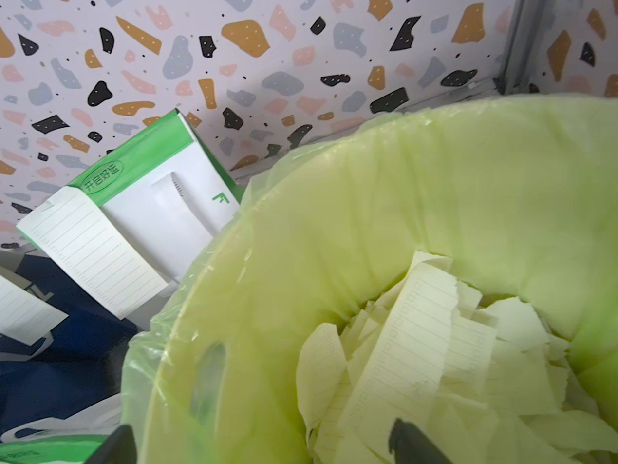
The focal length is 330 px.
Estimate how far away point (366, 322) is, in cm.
28.3
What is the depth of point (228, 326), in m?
0.185
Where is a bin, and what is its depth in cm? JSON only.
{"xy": [576, 199], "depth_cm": 15.3}
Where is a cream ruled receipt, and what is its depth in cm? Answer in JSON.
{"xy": [66, 227], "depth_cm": 32.5}
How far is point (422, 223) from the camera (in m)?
0.216
